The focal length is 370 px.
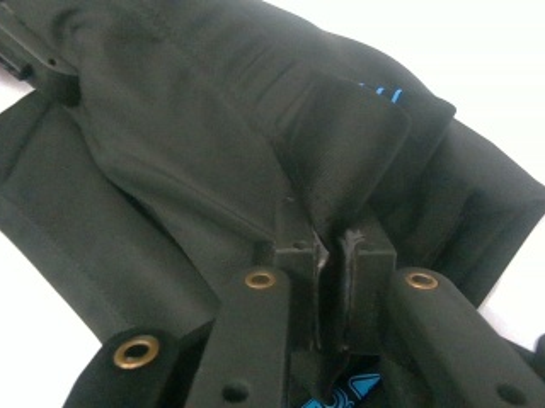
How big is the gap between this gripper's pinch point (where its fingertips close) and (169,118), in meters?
0.056

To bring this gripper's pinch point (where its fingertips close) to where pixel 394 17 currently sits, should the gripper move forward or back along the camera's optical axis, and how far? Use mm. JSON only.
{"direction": "forward", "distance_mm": 48}

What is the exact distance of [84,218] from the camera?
0.454ft

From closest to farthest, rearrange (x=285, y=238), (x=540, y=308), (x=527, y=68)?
(x=285, y=238) → (x=540, y=308) → (x=527, y=68)

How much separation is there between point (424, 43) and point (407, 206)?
0.309 ft

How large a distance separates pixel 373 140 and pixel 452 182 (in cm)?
2.6

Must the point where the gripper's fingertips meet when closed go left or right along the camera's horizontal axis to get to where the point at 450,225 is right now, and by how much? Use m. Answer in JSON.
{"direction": "right", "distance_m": 0.033}

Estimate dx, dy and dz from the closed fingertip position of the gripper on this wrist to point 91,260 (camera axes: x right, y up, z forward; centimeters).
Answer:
(-7.2, -1.3, 1.3)

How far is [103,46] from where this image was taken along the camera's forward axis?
0.122 m

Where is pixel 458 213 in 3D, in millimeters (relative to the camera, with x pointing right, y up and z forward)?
(47, -2, 91)

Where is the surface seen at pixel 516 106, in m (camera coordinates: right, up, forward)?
(0.088, 0.035, 0.130)

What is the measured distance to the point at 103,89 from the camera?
0.122 m

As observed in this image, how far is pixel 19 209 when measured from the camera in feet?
0.480

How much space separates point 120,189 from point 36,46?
0.067 m

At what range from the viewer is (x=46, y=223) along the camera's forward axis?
0.142 meters

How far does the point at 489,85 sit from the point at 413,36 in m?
0.039

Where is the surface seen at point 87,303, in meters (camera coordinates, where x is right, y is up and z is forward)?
(-0.058, -0.032, 0.118)

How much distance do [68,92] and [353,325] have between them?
5.48 inches

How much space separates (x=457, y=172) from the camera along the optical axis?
0.091m

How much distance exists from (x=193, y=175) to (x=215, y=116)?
0.75 inches

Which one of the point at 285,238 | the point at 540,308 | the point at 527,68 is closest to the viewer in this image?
the point at 285,238

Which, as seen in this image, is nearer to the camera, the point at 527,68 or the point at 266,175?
the point at 266,175

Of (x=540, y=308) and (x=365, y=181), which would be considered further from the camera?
(x=540, y=308)

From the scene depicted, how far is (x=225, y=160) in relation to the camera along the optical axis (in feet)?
0.336

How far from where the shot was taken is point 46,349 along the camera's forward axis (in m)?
0.139

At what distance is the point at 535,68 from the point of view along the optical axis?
0.439 ft

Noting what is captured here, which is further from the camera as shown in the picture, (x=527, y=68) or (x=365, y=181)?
(x=527, y=68)
